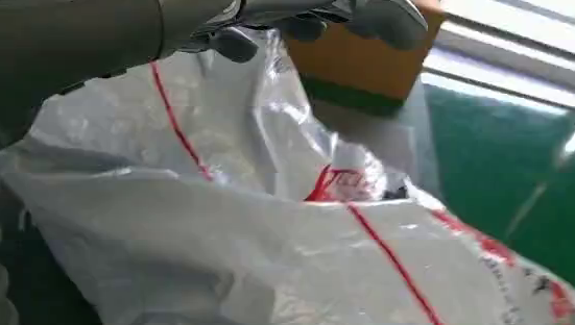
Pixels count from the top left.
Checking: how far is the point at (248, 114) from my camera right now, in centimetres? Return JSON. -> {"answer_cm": 25.0}
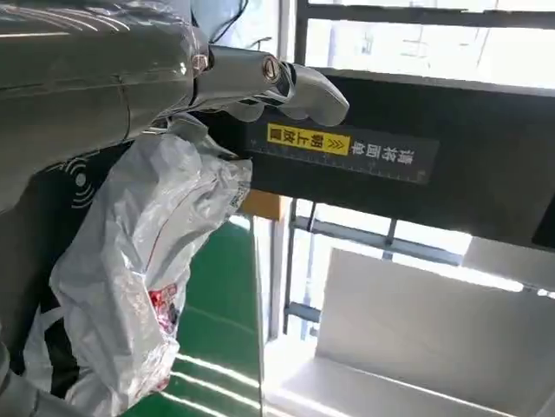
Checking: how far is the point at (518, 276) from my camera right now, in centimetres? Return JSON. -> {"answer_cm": 221.5}
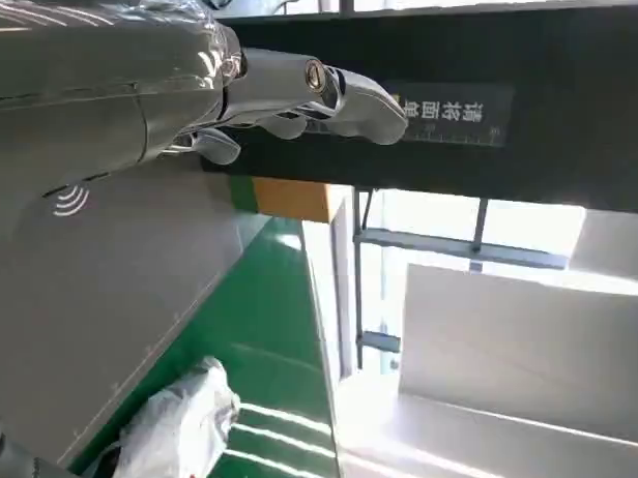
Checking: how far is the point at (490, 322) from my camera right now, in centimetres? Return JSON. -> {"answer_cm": 252.4}
